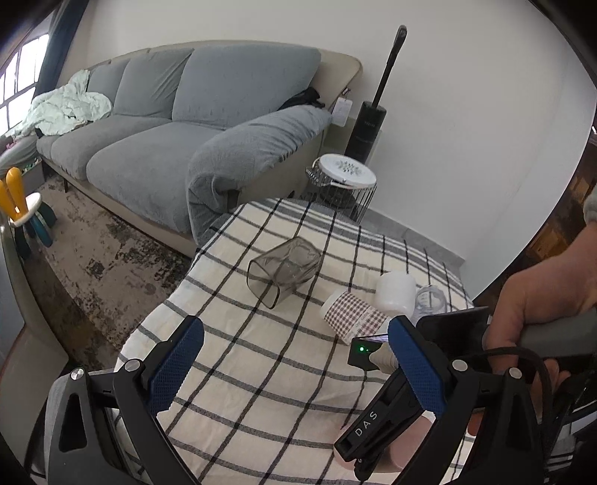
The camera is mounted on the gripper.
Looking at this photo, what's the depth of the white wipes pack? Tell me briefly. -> I don't see any white wipes pack in this image.
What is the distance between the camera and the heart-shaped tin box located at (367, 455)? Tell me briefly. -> I can't find the heart-shaped tin box in this picture.
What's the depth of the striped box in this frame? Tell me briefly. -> The camera can't see the striped box from here.
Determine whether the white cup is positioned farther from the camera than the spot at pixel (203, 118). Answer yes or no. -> No.
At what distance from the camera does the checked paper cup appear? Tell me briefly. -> The camera is 0.276 m from the checked paper cup.
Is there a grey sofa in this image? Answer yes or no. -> Yes.
